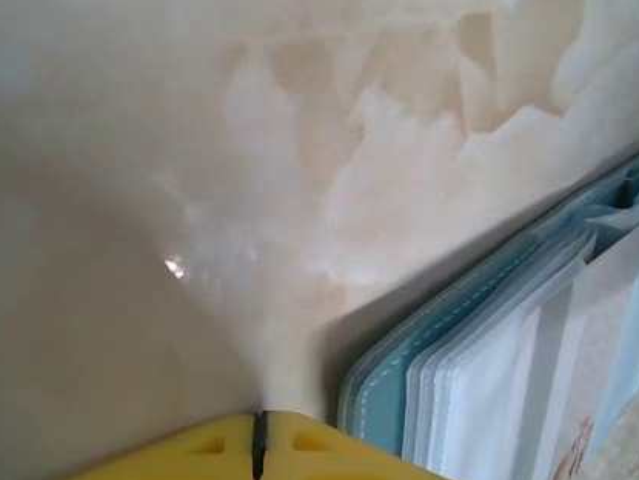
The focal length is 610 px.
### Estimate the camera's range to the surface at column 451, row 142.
Roughly 0.102 m from the viewpoint.

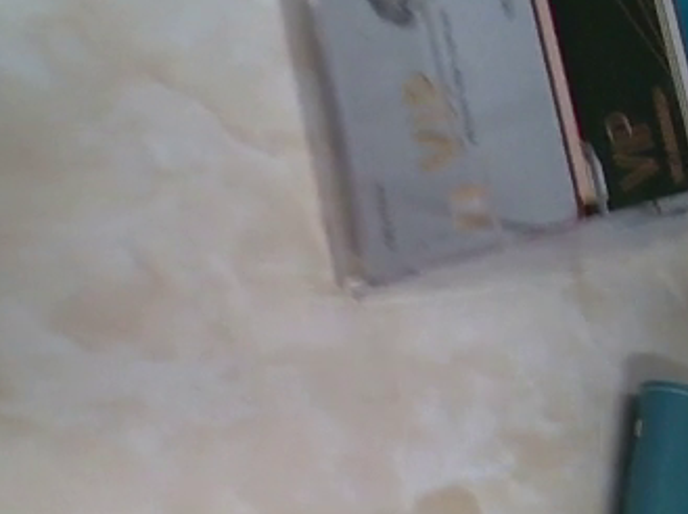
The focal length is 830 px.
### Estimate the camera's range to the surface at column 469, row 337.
Roughly 0.261 m from the viewpoint.

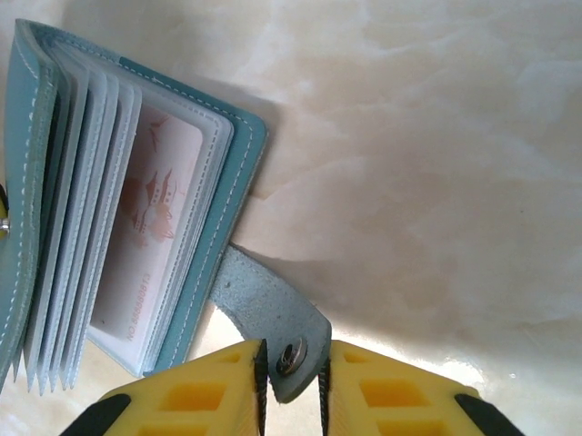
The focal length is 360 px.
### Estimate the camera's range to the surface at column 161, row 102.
Roughly 0.110 m from the viewpoint.

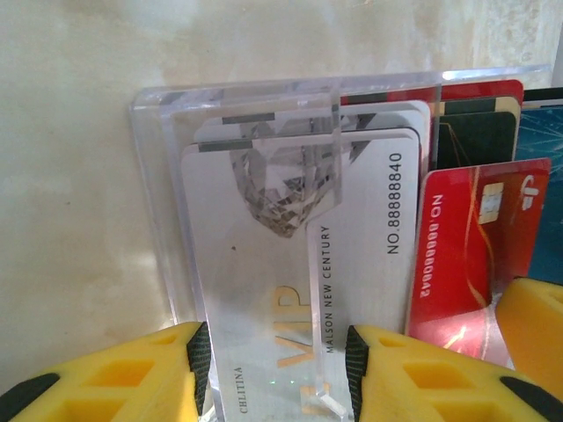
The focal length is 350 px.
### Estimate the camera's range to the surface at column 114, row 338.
Roughly 0.088 m from the viewpoint.

